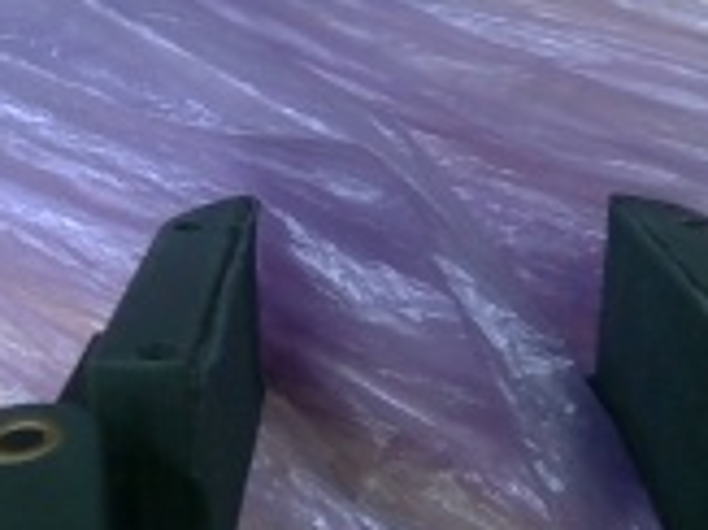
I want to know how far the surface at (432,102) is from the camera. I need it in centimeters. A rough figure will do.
11cm.
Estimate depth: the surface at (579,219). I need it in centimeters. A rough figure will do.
10cm.
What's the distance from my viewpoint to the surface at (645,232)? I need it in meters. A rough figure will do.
0.08m.
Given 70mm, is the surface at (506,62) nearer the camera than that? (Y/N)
N.
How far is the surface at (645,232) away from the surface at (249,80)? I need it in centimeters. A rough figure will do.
5cm.
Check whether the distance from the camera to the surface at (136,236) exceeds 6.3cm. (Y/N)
Y.
